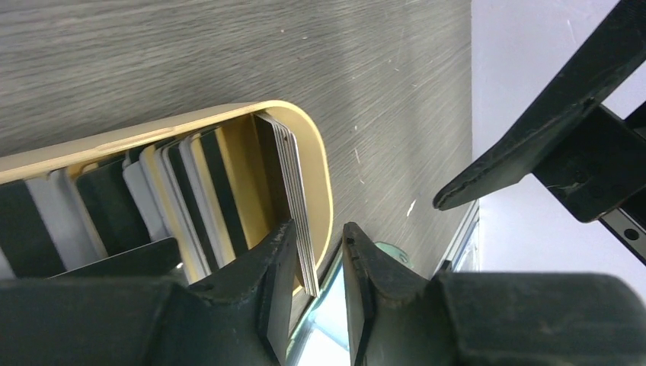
Q: sideways move needed to align with the oval tan tray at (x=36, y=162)? Answer in cm.
A: 7.9 centimeters to the left.
Q: Where along the depth axis is the oval tan tray, counting from the camera? Answer in cm.
A: About 9.3 centimeters.
